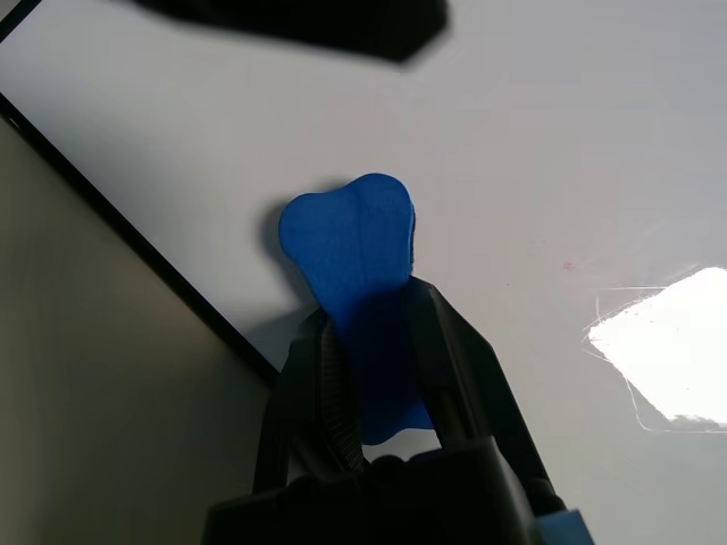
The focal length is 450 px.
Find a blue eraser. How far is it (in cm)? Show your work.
Position in the image: (347, 237)
Opposite edges: (335, 189), (411, 427)
Size in pixels = sqrt((411 - 335)^2 + (427 - 189)^2) = 250 px
Actual size ≈ 7.6 cm
Distance = focal length * actual size / size in pixels = 450 * 7.6 / 250 = 13.7 cm
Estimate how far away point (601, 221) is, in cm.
16.0
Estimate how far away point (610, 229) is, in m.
0.16
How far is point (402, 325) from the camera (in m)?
0.13
